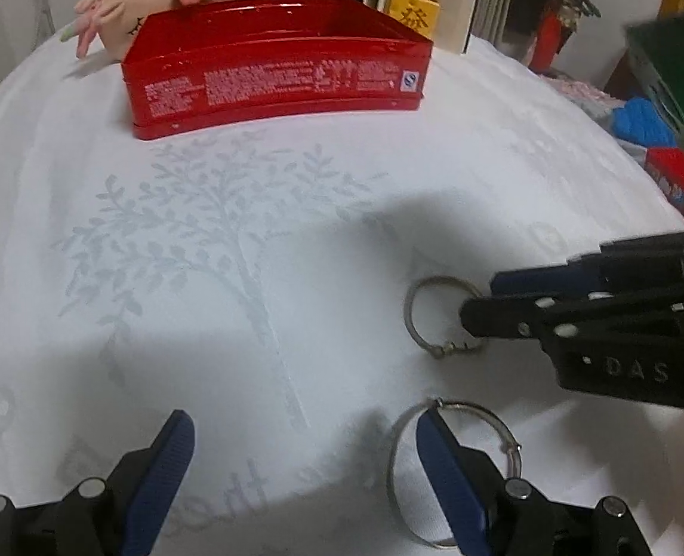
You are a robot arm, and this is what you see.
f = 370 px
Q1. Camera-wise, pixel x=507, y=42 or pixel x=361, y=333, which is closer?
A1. Of pixel x=507, y=42 and pixel x=361, y=333, the camera is closer to pixel x=361, y=333.

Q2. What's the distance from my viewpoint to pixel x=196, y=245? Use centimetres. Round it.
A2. Relative to the camera, pixel x=196, y=245 sits at a depth of 18 cm.

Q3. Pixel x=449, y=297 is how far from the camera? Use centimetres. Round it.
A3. From the viewpoint of this photo, pixel x=449, y=297 is 18 cm away.

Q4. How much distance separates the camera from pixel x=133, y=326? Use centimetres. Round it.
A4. Relative to the camera, pixel x=133, y=326 sits at a depth of 15 cm.

